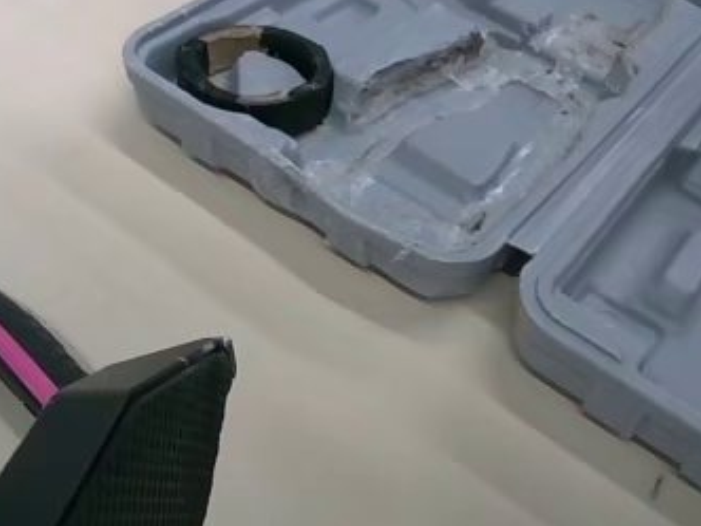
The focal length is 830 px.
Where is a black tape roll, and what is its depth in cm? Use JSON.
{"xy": [298, 108], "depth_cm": 22.9}
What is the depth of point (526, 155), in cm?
24.2
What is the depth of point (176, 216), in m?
0.21
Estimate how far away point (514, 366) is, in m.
0.20
